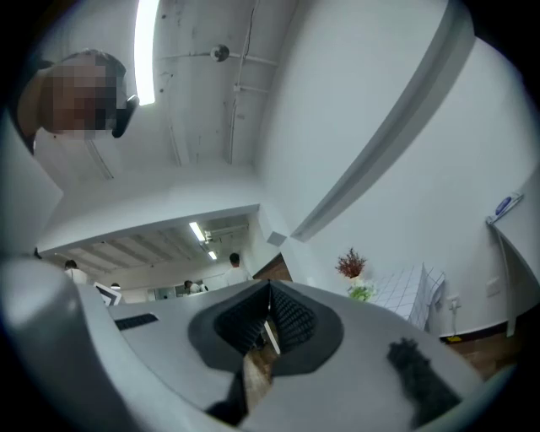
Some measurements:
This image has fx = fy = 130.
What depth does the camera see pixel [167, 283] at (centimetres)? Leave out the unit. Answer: 455.3
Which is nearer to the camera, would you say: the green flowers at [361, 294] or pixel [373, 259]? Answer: green flowers at [361, 294]
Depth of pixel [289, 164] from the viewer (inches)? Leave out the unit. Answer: 52.5
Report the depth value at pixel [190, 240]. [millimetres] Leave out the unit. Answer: 4652
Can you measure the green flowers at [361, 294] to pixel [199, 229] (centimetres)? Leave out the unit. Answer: 363.5
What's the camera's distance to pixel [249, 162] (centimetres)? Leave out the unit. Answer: 237.9
